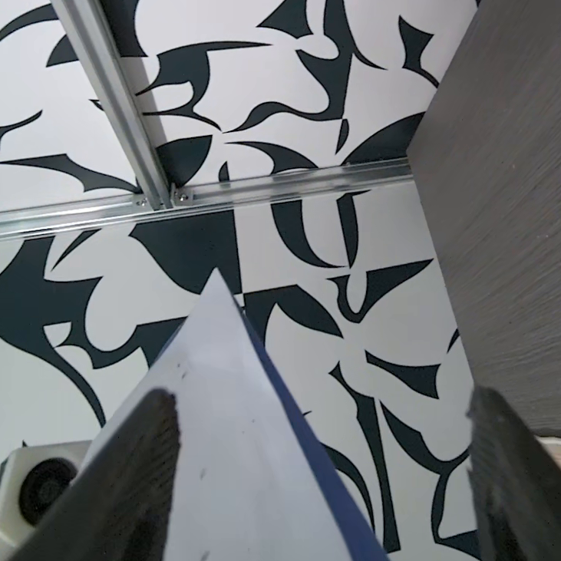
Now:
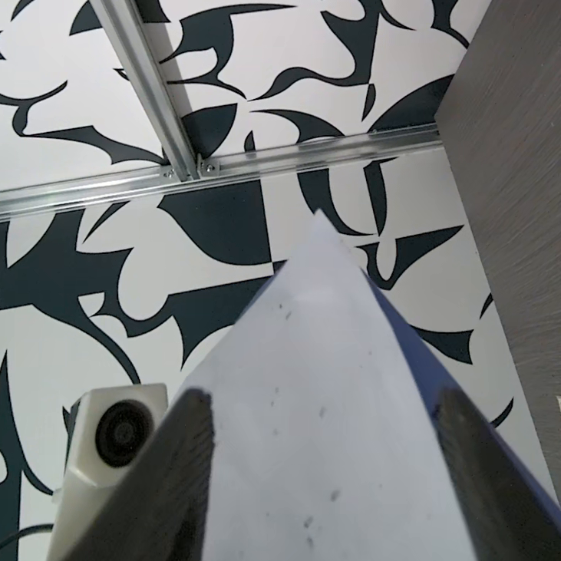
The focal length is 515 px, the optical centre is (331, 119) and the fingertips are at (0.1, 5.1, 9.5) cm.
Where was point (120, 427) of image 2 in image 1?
[46, 485]
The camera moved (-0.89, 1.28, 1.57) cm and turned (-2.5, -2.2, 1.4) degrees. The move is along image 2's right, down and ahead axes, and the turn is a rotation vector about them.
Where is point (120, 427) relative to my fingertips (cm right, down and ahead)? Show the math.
In image 1: (46, 485)
Lens distortion: small, but non-square pixels can throw off triangulation
Estimated depth ≈ 19.9 cm
Right of the camera ≈ -8.1 cm
Down from the camera ≈ 11.1 cm
From the fingertips = (right, down, depth) - fingertips = (-8.1, 11.1, 19.9) - (0.1, 5.1, 9.5) = (-8.2, 6.0, 10.4) cm
Between the fingers? no
